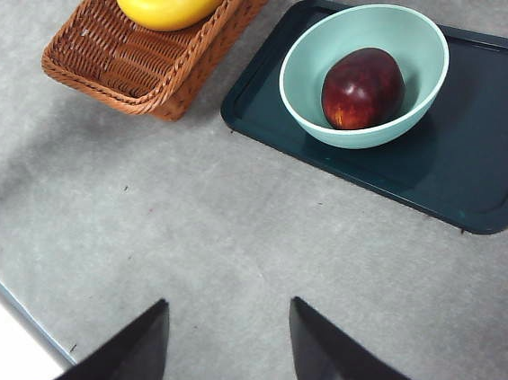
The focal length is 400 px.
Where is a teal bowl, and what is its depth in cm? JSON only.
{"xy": [398, 30], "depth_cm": 32.4}
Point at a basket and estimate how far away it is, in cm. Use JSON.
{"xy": [137, 69], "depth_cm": 46.5}
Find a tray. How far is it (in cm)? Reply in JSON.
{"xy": [445, 168], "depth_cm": 30.8}
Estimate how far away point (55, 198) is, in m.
0.443
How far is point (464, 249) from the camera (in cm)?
28.5
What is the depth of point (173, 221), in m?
0.378
